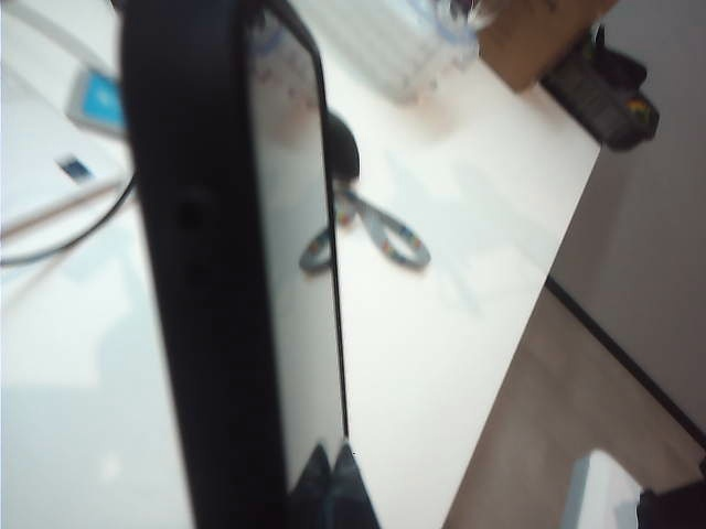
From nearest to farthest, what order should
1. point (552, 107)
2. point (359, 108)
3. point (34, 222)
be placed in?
point (34, 222) → point (359, 108) → point (552, 107)

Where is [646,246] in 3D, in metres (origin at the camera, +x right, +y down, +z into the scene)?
(1.135, -0.078, 2.008)

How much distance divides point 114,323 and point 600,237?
2130mm

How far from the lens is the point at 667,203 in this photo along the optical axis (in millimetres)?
1918

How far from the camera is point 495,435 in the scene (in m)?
1.504

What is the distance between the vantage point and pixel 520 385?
1.731 metres

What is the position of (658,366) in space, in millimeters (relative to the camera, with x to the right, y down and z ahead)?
(1269, 433, 2162)

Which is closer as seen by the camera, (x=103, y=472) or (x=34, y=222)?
(x=103, y=472)

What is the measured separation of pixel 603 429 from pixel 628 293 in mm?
586

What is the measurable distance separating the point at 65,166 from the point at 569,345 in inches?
83.39

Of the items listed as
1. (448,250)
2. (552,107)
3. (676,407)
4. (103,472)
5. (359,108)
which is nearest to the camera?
(103,472)

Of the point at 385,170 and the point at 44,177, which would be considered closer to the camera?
the point at 44,177

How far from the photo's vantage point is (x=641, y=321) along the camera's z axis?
6.970 feet

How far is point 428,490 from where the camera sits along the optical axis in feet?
1.113

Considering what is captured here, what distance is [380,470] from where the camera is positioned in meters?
0.326

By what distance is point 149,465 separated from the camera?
0.247 meters

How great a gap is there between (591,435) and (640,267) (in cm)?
72.2

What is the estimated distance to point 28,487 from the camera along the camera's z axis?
21.3cm

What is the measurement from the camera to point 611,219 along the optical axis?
2039 mm

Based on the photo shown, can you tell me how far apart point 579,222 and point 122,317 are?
2110 mm

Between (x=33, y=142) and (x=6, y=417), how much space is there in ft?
0.581

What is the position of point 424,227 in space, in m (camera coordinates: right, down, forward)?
(0.068, -0.042, 0.548)

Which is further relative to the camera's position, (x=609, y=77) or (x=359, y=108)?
(x=609, y=77)
